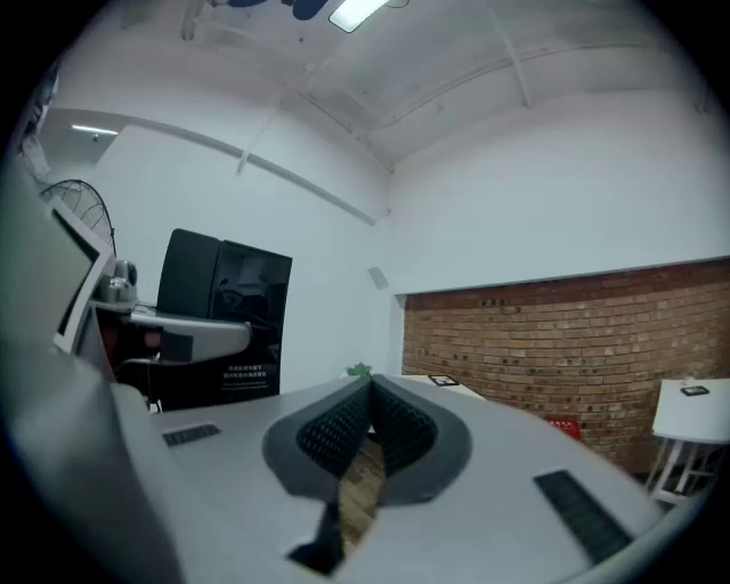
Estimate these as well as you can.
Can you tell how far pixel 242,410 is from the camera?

Roughly 2.3 inches.

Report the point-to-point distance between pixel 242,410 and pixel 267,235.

Roughly 46.4 inches.

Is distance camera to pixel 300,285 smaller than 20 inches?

Nope.

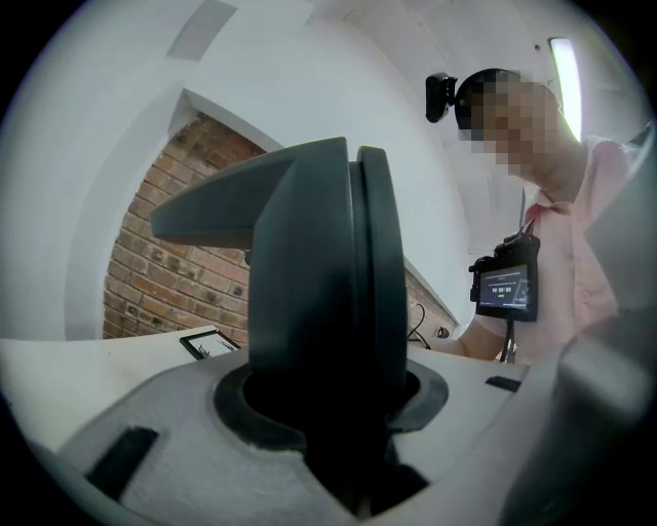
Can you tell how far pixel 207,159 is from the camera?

Roughly 16.6 inches.

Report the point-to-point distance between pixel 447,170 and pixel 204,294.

Roughly 96.2 inches.

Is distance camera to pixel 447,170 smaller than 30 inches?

Nope.

